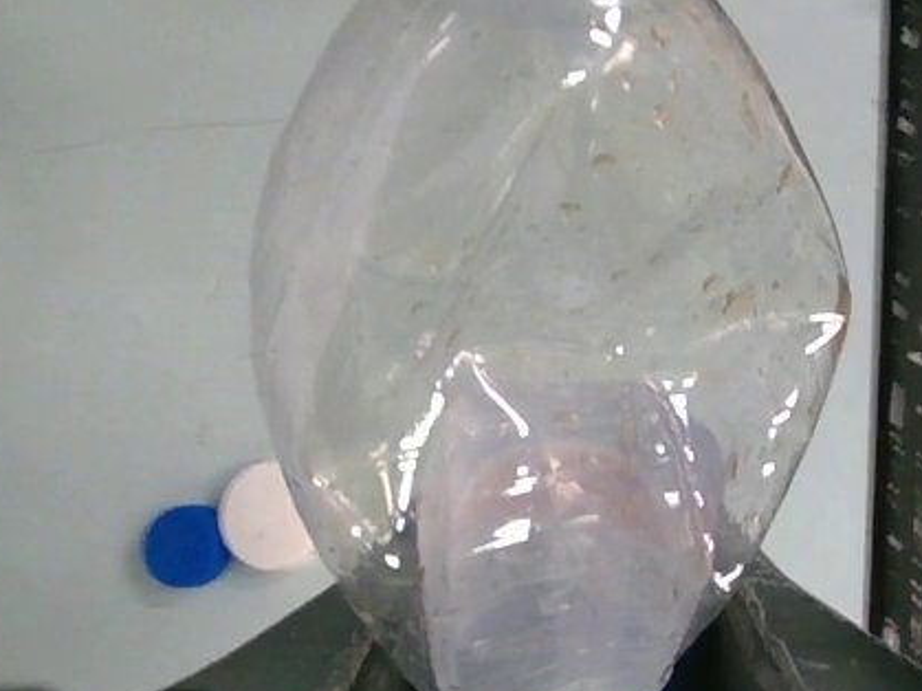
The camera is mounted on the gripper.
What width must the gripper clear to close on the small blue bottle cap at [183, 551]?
roughly 1.2 in
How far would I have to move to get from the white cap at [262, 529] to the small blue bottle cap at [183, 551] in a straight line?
roughly 1.2 in
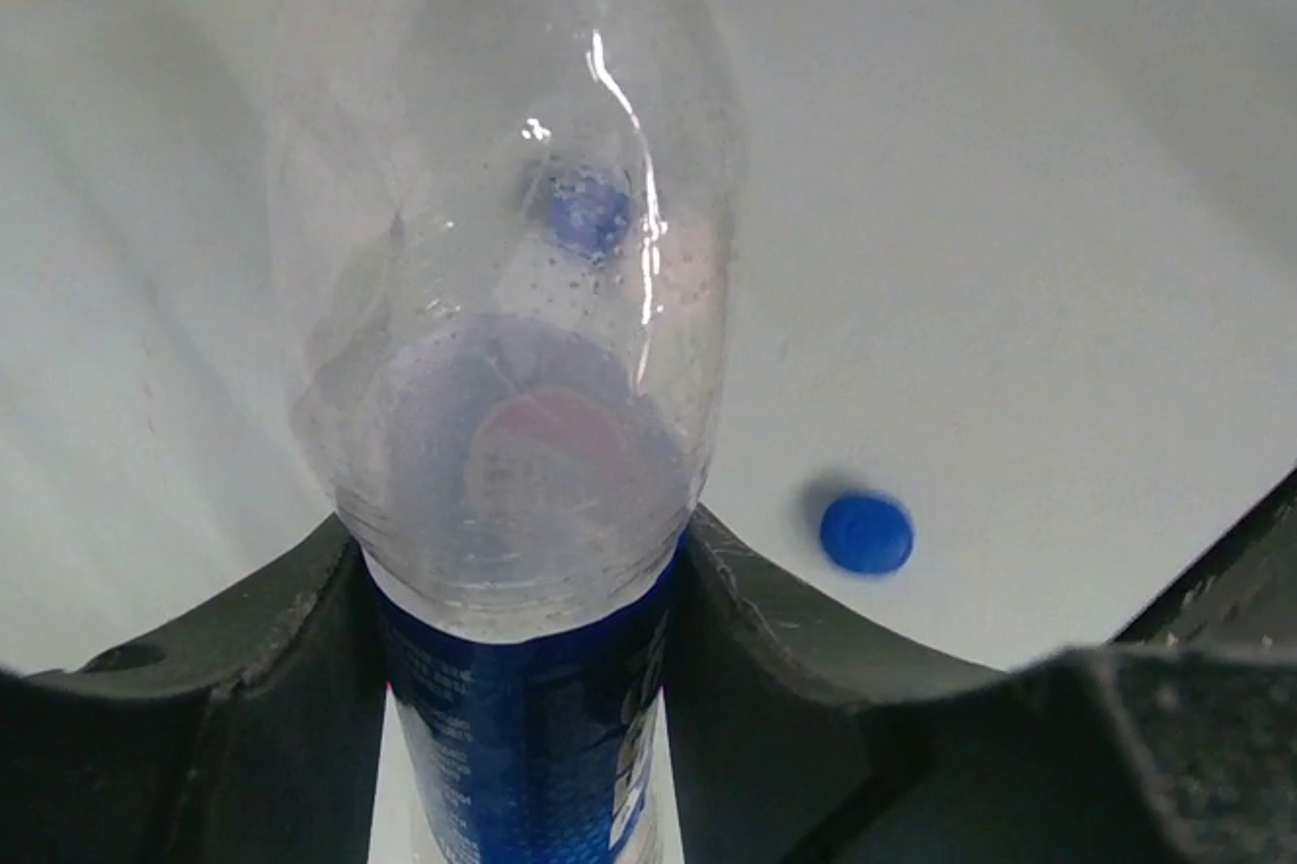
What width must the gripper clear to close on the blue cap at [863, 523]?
roughly 1.3 in
